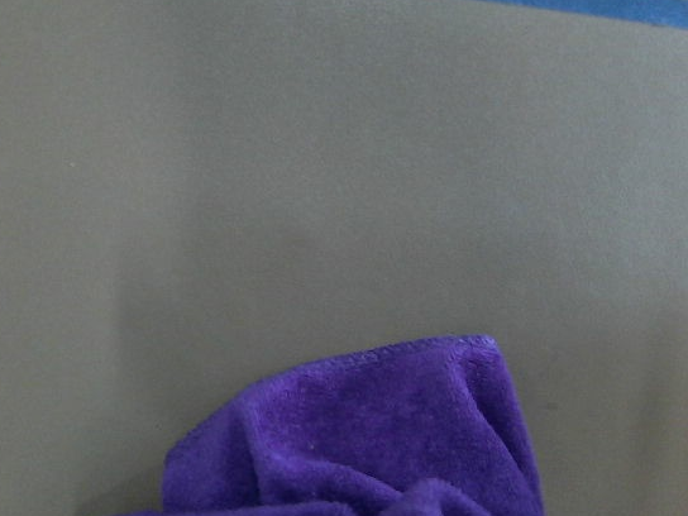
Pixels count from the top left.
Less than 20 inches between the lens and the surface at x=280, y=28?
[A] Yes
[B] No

A

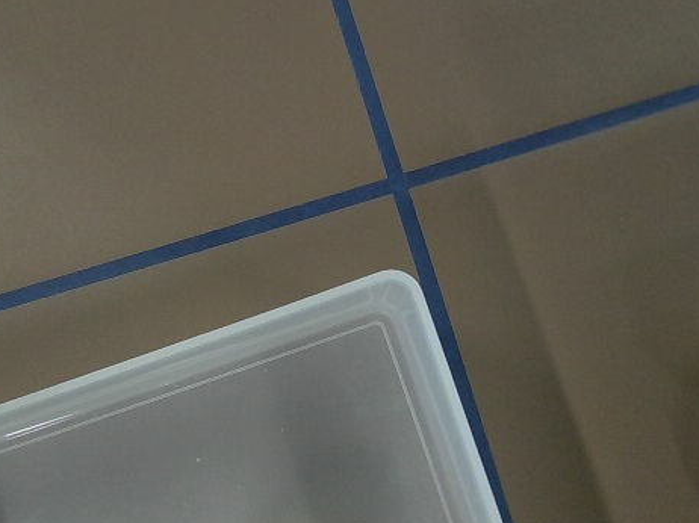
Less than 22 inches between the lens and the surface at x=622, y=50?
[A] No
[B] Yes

B

